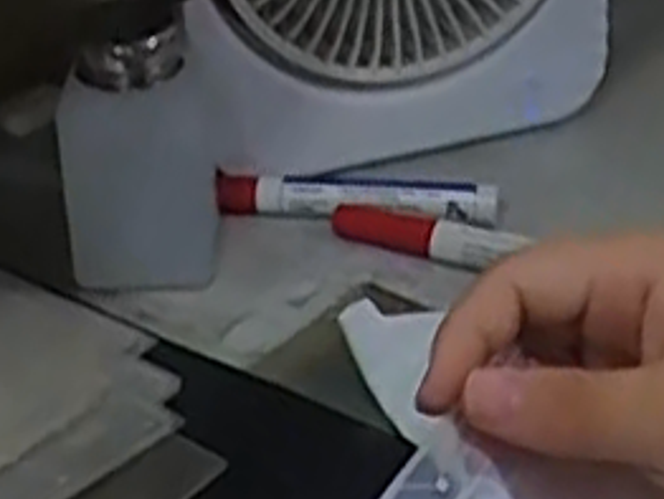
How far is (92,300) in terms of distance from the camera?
55.9 centimetres

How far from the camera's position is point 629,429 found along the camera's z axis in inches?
14.20

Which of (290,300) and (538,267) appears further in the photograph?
(290,300)

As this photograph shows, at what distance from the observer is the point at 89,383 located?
466 mm

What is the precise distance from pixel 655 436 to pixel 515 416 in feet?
0.113

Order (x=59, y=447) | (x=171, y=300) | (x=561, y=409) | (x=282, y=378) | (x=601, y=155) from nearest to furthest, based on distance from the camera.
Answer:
(x=561, y=409), (x=59, y=447), (x=282, y=378), (x=171, y=300), (x=601, y=155)

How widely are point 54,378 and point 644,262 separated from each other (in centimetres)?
19.7

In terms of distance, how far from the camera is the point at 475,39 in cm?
61.5

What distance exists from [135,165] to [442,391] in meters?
0.207

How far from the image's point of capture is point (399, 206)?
1.930ft

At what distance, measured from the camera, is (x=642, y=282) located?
0.365 metres

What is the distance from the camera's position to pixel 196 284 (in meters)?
0.565

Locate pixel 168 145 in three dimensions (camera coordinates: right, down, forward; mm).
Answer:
(-62, -39, 547)

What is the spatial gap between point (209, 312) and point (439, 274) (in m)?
0.089

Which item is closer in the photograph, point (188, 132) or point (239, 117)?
point (188, 132)

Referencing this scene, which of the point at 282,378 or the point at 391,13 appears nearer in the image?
the point at 282,378

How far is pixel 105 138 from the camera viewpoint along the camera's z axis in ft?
1.753

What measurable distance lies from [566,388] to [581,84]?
1.008 feet

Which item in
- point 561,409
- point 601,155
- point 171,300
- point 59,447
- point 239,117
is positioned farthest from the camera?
point 601,155

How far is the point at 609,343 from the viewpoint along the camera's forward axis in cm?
38.2

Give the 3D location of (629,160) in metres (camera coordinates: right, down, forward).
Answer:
(0.144, -0.043, 0.699)

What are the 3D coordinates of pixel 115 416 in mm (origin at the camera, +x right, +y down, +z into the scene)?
(-67, 52, 456)

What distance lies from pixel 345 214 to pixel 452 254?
51mm
